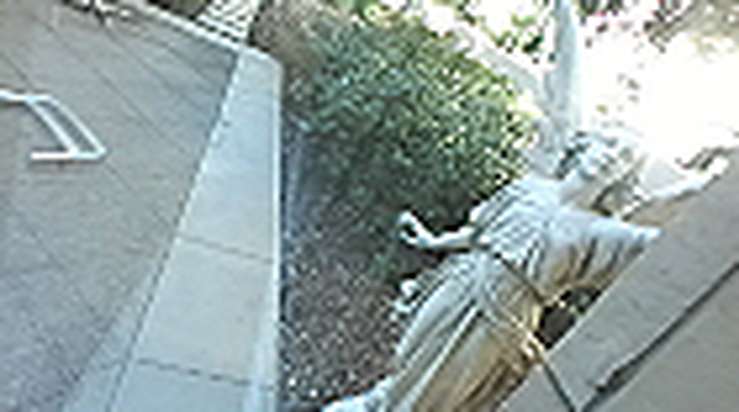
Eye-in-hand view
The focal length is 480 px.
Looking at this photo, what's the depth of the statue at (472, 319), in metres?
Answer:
1.083 m
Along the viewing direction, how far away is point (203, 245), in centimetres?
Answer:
187.9 cm
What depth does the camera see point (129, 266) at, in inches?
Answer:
64.9 in
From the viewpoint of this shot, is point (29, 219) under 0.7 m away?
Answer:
no
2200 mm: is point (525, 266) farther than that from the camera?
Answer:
no
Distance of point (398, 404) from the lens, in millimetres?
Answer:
1159 mm
